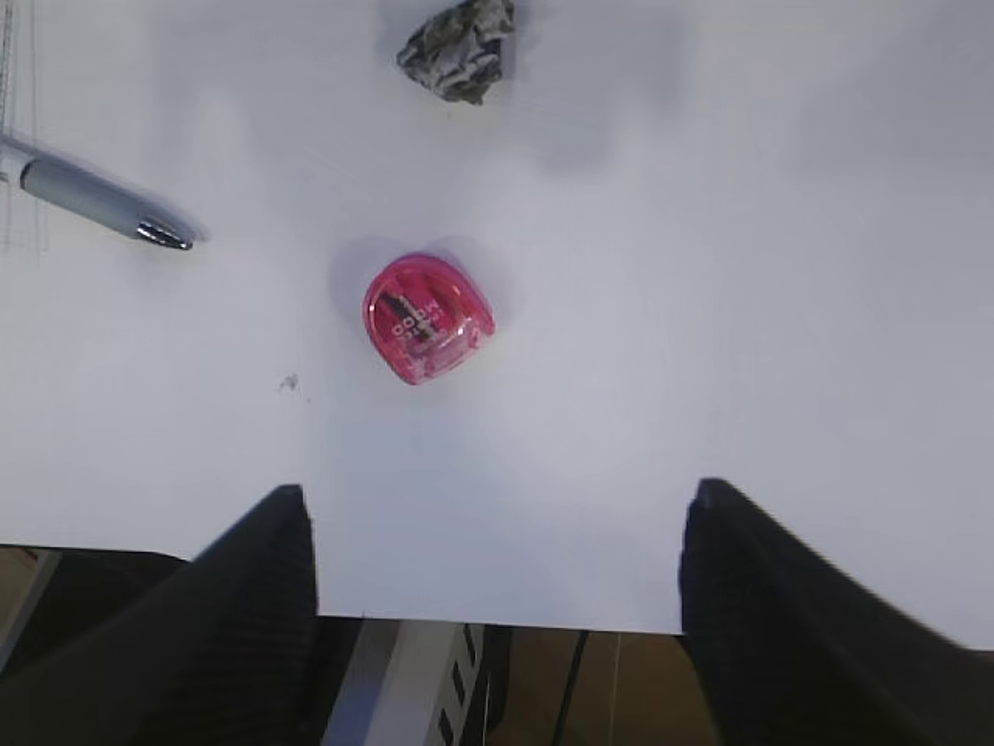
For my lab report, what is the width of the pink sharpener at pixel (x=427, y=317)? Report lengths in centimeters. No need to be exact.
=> 4
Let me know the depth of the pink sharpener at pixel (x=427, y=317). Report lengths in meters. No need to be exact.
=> 0.25
